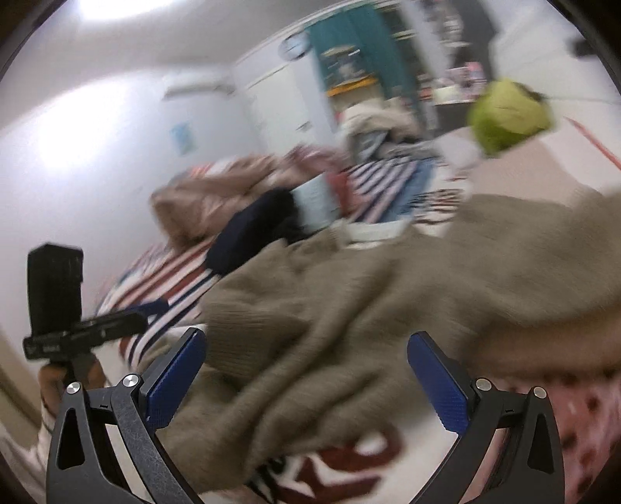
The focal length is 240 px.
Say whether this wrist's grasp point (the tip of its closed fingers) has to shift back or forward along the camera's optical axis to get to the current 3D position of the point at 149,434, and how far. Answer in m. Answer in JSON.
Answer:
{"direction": "back", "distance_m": 0.086}

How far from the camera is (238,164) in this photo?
1.268 m

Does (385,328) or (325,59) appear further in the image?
(325,59)

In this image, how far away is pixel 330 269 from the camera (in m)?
0.403

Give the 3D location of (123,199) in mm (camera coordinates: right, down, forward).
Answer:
(-1904, -664, 1905)

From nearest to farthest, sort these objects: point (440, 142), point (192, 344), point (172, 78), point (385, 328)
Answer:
1. point (192, 344)
2. point (385, 328)
3. point (440, 142)
4. point (172, 78)

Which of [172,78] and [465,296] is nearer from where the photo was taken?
[465,296]

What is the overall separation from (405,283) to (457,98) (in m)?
1.890

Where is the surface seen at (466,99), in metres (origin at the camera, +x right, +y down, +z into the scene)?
(1.067, -1.083, 1.027)

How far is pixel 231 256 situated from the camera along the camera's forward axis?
1.622 feet

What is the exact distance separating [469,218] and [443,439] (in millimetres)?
228

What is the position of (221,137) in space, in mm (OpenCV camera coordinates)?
(-1173, -1766, 2891)

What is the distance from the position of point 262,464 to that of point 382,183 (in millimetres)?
886

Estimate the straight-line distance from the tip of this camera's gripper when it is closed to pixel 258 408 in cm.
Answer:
10.3

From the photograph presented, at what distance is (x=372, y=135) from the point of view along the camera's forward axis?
1.645m

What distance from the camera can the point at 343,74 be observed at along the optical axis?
2212mm

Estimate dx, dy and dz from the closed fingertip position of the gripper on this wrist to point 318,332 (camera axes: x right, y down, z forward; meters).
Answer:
(0.012, 0.033, 0.102)

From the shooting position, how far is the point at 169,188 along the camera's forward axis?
2.746ft

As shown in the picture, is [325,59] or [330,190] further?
[325,59]

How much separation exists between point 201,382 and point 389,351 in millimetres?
200

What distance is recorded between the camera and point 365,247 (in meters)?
0.432

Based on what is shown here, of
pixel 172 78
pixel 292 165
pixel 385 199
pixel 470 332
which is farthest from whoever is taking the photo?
pixel 172 78

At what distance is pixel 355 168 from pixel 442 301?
123.7 centimetres

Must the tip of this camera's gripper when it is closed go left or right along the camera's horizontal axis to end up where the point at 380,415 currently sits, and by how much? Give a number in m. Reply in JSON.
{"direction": "right", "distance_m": 0.060}

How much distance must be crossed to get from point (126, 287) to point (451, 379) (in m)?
1.043

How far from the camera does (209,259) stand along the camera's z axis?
0.512 meters

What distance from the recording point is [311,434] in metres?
0.170
